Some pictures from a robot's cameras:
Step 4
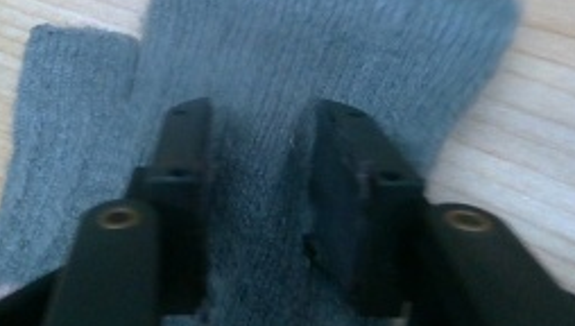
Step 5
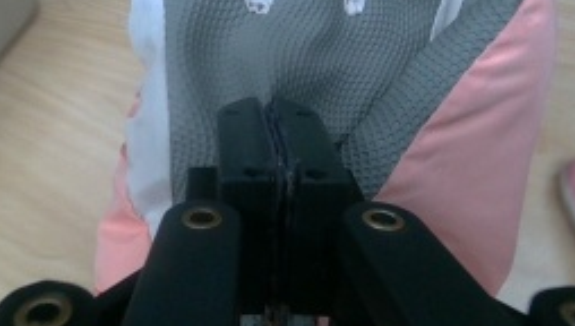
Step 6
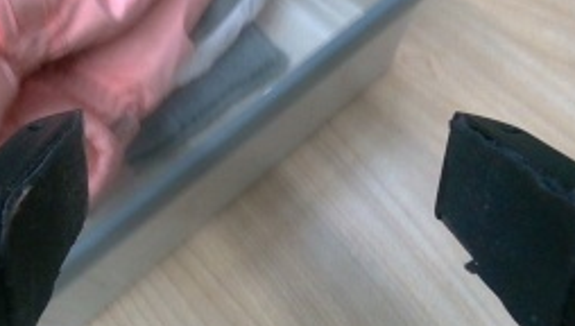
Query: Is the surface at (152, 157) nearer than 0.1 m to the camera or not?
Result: no
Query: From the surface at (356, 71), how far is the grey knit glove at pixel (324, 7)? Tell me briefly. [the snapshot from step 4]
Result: Around 0.016 m, point to point.
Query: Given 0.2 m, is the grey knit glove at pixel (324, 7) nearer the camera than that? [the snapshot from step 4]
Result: yes
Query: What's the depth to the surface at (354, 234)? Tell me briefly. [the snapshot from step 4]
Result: Maybe 0.075 m.
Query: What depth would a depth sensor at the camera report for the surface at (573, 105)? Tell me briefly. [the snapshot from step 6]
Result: It's 0.270 m away.
